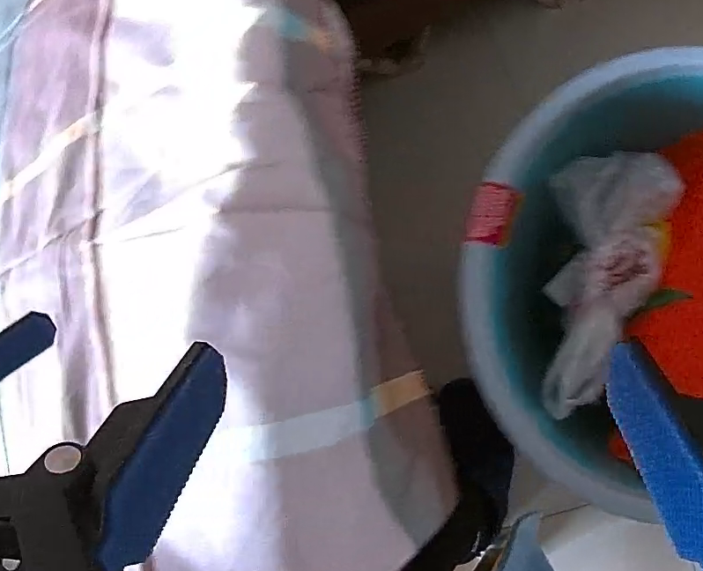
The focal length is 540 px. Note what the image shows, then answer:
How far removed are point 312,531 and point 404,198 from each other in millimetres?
579

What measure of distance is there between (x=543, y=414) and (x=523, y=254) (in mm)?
93

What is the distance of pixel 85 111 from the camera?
0.32m

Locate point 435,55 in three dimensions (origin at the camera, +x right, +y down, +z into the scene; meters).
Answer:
(0.120, -0.337, 0.739)

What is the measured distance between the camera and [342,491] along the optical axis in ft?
0.75

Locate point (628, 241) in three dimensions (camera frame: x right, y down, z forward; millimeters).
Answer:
(147, -21, 262)

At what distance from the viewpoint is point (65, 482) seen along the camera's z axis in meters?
0.07

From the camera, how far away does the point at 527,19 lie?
67.8 centimetres

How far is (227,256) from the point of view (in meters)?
0.24

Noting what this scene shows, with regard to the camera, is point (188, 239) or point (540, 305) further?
point (540, 305)

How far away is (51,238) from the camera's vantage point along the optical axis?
31.8 cm

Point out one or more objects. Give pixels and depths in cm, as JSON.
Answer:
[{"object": "pink striped quilt", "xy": [136, 95], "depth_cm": 29.6}]

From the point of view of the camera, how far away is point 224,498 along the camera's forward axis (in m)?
0.23

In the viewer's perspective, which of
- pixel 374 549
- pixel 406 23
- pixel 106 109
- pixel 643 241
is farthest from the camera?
pixel 406 23

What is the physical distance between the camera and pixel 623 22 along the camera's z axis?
61.4 cm

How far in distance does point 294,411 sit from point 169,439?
137 mm

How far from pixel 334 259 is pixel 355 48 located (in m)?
0.51

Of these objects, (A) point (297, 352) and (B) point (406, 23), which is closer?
(A) point (297, 352)
